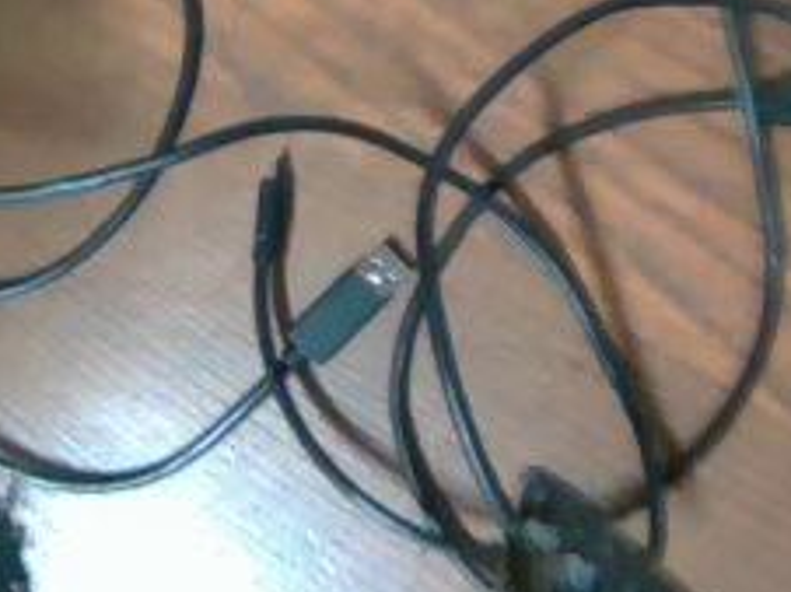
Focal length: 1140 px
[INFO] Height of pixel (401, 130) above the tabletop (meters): 0.000
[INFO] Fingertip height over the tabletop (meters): 0.245
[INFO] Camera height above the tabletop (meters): 0.342
